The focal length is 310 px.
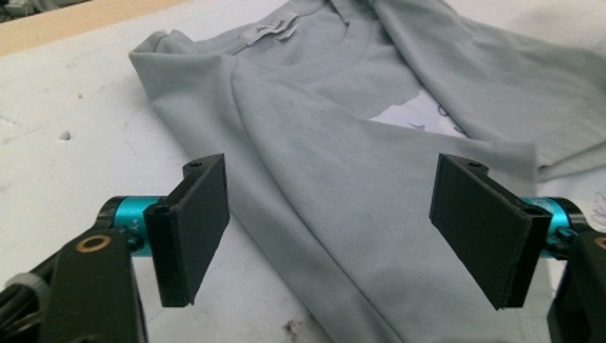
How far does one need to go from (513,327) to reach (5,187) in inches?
9.48

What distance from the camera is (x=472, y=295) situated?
0.127 m

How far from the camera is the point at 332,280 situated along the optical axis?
0.128 meters

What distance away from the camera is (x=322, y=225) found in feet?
0.468

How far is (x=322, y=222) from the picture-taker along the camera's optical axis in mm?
144

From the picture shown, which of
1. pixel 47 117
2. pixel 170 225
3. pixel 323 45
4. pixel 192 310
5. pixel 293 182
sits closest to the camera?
pixel 170 225

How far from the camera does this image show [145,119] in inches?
7.17

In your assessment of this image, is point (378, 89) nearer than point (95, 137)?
No

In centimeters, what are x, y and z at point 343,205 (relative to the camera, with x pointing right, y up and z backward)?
(2.0, -1.7, -15.7)

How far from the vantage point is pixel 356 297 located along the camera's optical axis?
12.4 centimetres

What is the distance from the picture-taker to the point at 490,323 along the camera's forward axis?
130mm

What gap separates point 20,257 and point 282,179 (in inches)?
4.58

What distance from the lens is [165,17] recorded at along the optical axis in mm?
247

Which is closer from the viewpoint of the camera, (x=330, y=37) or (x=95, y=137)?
(x=95, y=137)

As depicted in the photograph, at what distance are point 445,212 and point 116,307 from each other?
0.091 m

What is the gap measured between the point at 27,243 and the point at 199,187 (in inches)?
4.29

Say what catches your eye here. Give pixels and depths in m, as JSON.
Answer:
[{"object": "collar", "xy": [313, 49], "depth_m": 0.235}]

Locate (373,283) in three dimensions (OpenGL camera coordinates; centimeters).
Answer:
(2.9, -4.6, -12.8)
